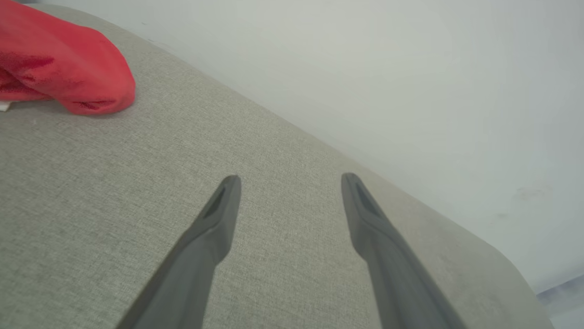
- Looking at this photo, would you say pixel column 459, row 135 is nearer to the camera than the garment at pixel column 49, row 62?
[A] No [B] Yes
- A
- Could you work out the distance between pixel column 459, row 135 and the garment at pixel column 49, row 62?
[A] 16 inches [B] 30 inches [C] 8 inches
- B
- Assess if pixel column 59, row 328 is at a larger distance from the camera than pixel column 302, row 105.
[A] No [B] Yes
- A
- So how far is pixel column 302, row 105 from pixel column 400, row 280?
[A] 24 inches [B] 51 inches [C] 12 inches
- A
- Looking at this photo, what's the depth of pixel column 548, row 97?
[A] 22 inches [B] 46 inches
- A
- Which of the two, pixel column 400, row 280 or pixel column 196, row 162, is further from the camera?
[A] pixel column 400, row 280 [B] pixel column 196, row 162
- B
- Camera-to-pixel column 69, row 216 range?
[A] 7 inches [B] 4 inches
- A
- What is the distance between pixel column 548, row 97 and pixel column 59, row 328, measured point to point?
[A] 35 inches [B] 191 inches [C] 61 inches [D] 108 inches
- A
